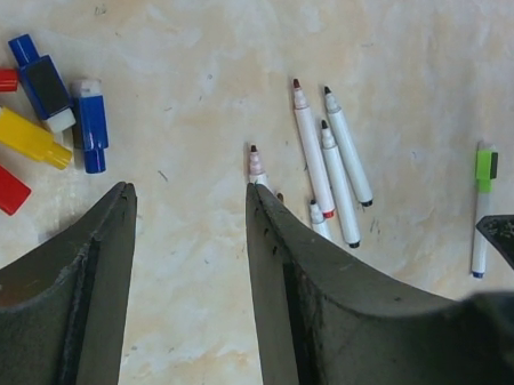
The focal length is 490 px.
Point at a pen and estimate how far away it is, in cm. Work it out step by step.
Pixel: (304, 114)
Edges: (295, 79), (328, 218)
Size in pixels = sqrt((328 - 295)^2 + (218 - 79)^2) = 143 px
Real size ≈ 8.7 cm
Depth = focal length * real size / size in pixels = 490 * 8.7 / 143 = 29.8 cm
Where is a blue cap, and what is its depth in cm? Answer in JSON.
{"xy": [22, 43], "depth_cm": 19.4}
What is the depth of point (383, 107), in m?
0.335
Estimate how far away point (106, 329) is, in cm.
9.4
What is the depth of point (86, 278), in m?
0.080
